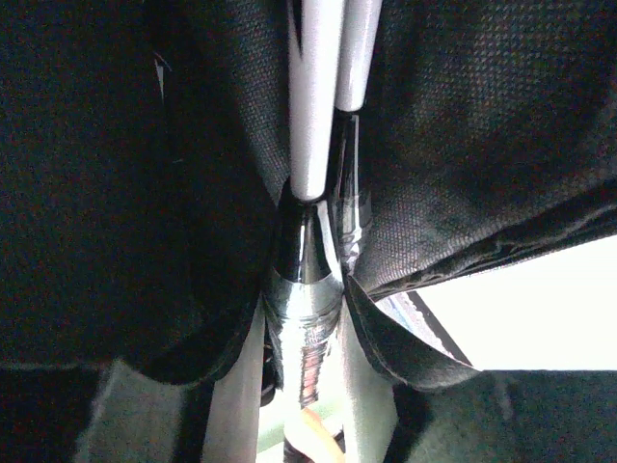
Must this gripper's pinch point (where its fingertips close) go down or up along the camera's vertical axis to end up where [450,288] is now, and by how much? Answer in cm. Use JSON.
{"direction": "down", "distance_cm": 2.4}

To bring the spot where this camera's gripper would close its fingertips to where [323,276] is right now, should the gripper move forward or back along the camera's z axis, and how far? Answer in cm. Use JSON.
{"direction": "back", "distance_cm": 3.5}

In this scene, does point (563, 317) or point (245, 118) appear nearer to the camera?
point (245, 118)

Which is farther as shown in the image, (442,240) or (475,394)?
(442,240)

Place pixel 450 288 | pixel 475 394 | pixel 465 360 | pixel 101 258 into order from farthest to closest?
pixel 465 360, pixel 450 288, pixel 101 258, pixel 475 394

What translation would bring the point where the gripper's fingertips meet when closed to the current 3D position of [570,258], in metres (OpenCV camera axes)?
(0.102, -0.007, 0.009)

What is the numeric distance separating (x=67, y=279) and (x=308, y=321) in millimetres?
77

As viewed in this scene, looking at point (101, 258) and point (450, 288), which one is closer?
point (101, 258)

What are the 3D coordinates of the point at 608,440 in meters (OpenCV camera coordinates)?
(0.022, 0.015, 0.030)

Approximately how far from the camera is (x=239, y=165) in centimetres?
14.0

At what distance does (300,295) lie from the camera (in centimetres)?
11.7

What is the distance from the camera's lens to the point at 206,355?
3.07 inches

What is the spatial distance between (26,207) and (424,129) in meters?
0.12

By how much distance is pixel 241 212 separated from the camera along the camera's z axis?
0.15 metres

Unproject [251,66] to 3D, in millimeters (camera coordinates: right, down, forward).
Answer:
(-16, -45, 113)

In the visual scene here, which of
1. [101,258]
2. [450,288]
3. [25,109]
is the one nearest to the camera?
[25,109]

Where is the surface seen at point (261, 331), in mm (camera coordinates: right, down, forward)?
(-10, 22, 91)

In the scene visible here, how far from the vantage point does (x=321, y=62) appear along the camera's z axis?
74mm

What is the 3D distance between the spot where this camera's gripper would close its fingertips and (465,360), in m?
0.24

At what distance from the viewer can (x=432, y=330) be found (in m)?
0.39

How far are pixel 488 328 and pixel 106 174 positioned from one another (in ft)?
0.77

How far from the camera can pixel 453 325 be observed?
1.067 ft

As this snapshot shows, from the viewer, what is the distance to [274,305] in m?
0.11

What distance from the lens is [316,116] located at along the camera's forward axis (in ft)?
0.28

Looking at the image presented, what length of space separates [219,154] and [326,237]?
0.06 m

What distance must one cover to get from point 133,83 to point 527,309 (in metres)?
0.20

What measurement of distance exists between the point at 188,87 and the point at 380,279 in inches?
3.62
